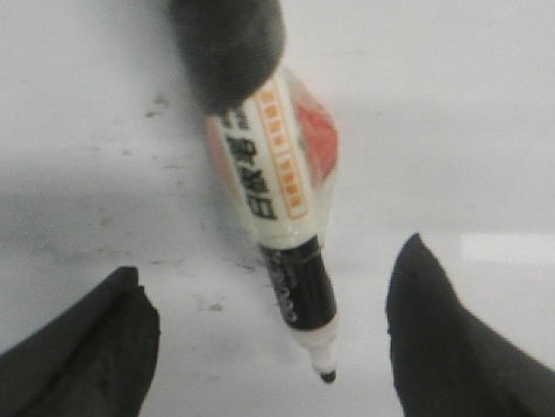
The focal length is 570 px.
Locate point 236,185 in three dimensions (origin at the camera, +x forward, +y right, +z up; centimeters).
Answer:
(11.7, -0.8, 0.5)

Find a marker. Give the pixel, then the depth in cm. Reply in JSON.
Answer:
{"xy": [278, 174], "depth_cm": 11.2}

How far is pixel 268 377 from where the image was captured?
19.2cm

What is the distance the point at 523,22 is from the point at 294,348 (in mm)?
115

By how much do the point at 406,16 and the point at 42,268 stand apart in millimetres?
123

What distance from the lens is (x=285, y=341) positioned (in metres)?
0.181

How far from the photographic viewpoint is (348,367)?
18.6 centimetres

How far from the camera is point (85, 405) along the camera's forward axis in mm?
89

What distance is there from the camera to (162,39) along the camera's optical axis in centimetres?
12.3

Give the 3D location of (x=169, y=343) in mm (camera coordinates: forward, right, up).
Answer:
(185, -35, -43)

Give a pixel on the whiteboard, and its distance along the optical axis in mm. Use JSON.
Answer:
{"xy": [505, 98], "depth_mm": 127}

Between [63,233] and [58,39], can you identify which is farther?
[63,233]

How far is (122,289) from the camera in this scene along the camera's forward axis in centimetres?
11.0

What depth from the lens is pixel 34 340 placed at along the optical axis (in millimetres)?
88

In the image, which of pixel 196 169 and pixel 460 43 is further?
pixel 196 169

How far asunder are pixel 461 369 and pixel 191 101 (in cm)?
8.2

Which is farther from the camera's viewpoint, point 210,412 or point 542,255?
point 210,412

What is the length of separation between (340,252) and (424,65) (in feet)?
0.188

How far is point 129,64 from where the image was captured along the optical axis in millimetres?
127
